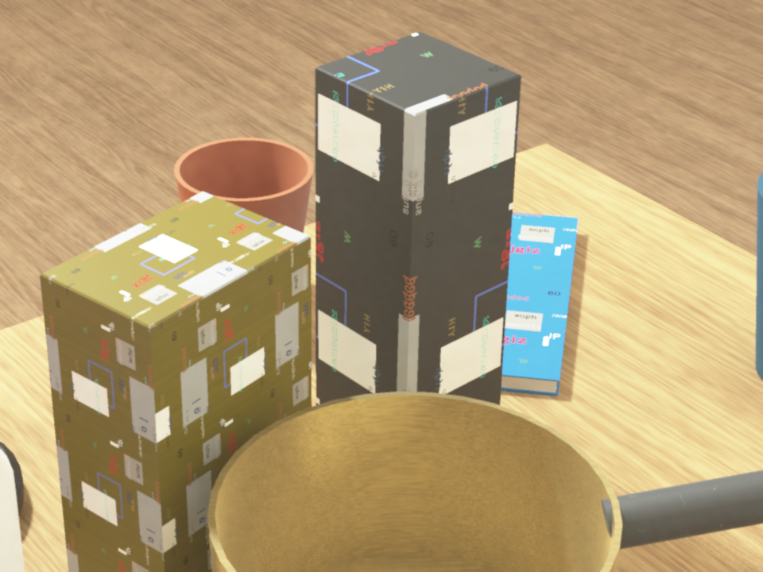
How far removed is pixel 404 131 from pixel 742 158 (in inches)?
103.19

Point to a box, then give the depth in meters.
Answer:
[170, 375], 0.715 meters

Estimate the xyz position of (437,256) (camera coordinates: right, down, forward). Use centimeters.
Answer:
(2.6, -1.4, 80.9)

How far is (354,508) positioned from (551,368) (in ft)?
0.628

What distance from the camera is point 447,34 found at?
12.438 ft

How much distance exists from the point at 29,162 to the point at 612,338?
2.373 m

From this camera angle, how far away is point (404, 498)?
81.1cm

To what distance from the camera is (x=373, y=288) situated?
82.5cm

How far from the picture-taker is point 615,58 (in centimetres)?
369.5

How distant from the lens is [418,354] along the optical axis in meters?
0.828

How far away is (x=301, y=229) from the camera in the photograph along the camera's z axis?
100.3 centimetres

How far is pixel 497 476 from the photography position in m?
0.792

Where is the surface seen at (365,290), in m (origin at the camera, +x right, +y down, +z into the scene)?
(-0.008, 0.002, 0.831)

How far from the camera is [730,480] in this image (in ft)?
2.360

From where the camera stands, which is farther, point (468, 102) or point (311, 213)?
point (311, 213)

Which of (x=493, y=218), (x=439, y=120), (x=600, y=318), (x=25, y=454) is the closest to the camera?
(x=439, y=120)

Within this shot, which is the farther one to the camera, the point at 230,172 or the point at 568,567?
the point at 230,172

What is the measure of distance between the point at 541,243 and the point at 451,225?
280 millimetres
